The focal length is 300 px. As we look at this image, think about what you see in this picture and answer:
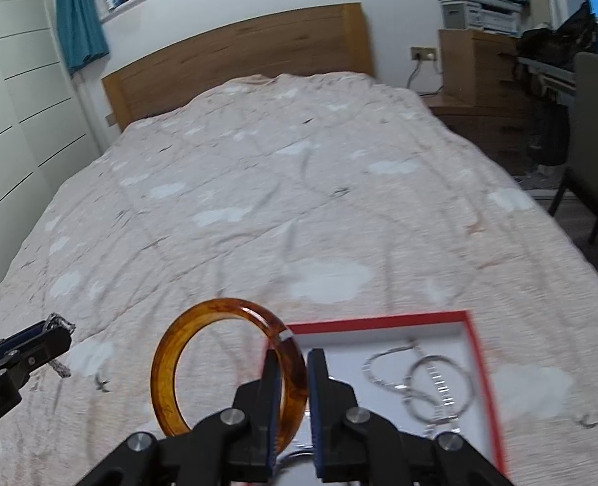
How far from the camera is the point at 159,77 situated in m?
1.46

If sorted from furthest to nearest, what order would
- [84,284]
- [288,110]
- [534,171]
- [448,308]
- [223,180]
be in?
1. [534,171]
2. [288,110]
3. [223,180]
4. [84,284]
5. [448,308]

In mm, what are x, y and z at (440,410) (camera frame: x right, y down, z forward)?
(130, 148, 220)

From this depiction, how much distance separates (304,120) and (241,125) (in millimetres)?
238

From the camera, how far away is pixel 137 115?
1589mm

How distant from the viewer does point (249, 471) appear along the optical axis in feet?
0.19

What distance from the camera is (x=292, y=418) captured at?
0.10 meters

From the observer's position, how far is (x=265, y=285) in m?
0.38

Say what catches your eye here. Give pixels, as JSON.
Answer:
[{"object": "amber tortoiseshell bangle", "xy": [171, 374]}, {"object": "watch band", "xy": [62, 325]}]

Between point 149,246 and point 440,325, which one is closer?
point 440,325

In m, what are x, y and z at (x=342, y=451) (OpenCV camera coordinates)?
(0.012, 0.053, 0.063)

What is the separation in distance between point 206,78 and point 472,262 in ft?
5.50

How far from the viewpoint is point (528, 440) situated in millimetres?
163

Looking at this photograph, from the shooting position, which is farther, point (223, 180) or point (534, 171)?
point (534, 171)

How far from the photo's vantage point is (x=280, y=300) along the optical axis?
362mm

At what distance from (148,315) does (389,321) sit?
1.042 feet

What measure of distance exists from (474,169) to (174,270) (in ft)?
1.85

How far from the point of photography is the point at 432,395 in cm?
23.4
